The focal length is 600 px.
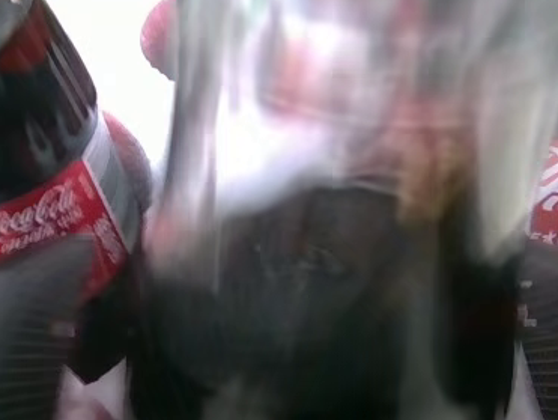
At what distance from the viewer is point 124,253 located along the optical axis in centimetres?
12.4

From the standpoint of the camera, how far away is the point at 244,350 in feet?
0.228

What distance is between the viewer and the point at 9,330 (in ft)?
0.224

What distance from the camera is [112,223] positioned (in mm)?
121

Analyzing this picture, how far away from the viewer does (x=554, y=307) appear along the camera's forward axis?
8.4 cm

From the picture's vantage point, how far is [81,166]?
4.44 inches

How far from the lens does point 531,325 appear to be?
0.290ft

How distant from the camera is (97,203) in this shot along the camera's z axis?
11.7 cm

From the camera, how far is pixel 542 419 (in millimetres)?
84
